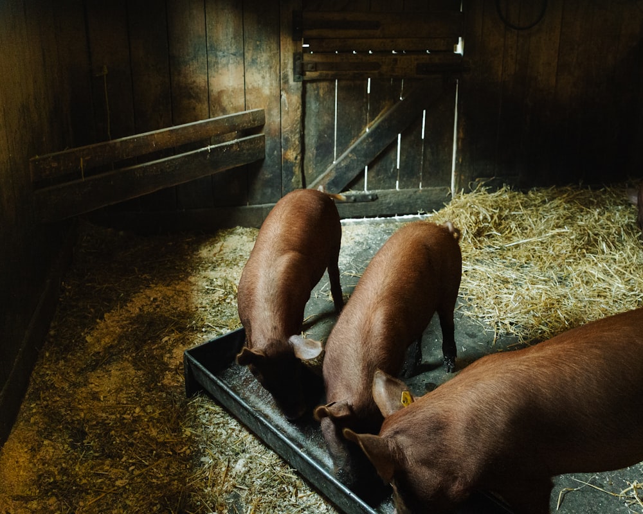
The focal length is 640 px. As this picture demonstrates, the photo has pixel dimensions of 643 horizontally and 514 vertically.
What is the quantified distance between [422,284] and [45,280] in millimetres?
2635

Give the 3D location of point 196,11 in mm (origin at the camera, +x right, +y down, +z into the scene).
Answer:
(-1122, -2206, 5699)

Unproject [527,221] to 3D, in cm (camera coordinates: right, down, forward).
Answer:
(204, -35, 628)

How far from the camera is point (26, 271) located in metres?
3.88

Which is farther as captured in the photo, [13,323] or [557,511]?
[13,323]

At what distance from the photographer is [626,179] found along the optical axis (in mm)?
7367

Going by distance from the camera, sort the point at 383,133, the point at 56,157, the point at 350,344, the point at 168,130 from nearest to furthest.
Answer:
the point at 350,344 → the point at 56,157 → the point at 168,130 → the point at 383,133

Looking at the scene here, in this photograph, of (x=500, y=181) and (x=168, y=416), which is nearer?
(x=168, y=416)

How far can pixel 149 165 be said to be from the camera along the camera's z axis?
5.45 m

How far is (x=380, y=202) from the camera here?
681cm

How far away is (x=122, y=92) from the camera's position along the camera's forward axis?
5.68 meters

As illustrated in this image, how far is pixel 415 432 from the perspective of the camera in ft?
8.03

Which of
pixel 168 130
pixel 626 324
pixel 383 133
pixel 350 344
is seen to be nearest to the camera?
pixel 626 324

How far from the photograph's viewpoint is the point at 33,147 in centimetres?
426

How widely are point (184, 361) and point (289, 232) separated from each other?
1041mm

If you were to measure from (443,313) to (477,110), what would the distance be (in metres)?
3.52

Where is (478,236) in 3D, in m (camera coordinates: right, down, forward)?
(1.49, -0.20, 6.04)

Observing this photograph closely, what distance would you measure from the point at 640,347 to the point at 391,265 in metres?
1.42

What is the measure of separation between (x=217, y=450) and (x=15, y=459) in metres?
1.01

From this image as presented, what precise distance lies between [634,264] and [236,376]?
3.59 metres

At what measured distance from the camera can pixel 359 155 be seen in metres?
6.57

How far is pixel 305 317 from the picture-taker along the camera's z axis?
4773 mm
